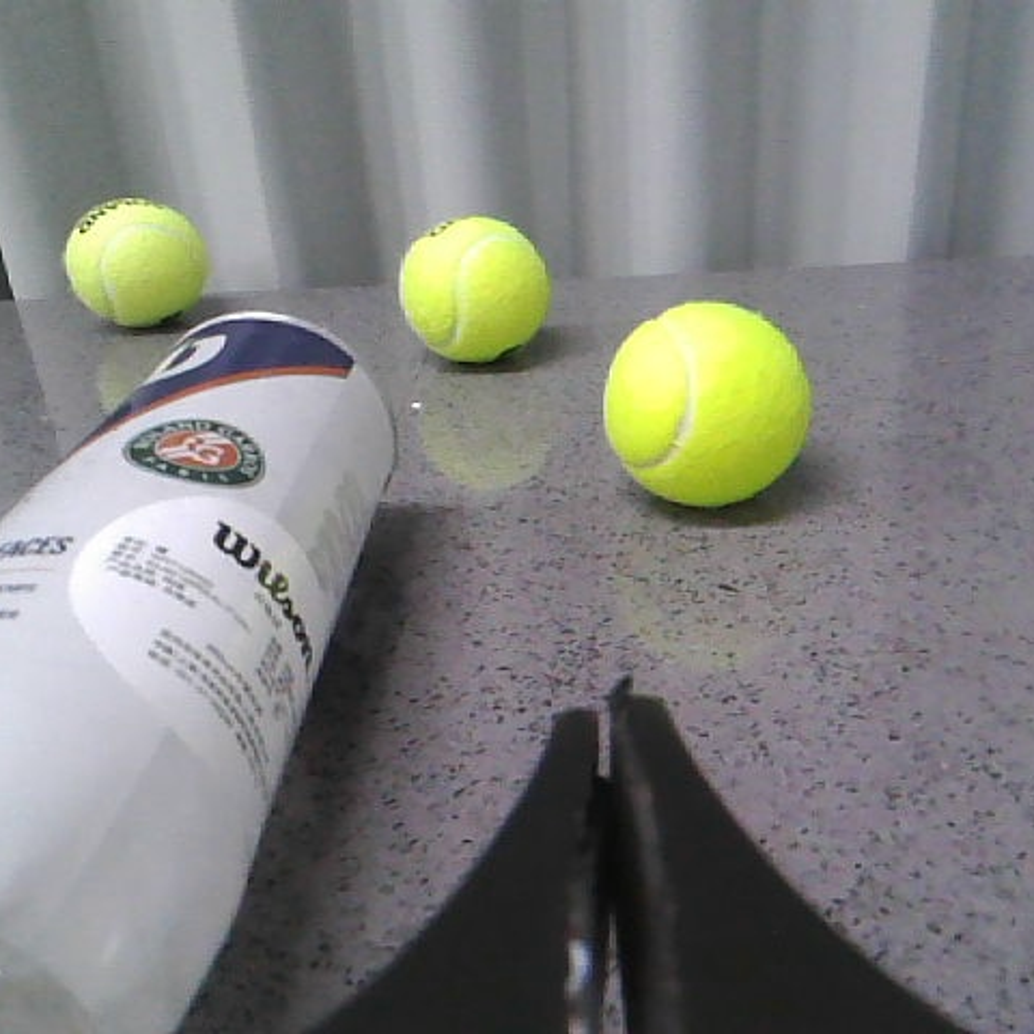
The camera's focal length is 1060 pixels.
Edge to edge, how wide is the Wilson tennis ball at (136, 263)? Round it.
Maybe 0.07 metres.
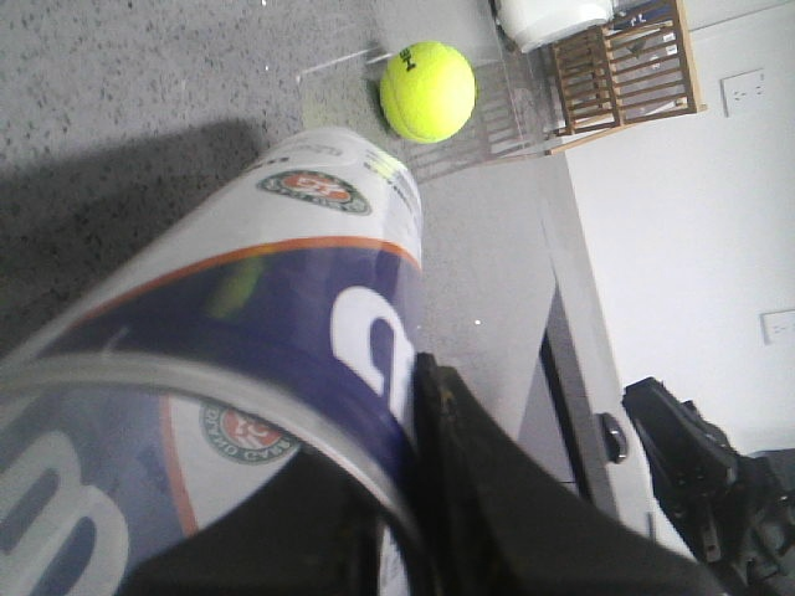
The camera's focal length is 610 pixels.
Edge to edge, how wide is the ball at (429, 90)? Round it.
Maybe 0.06 metres.
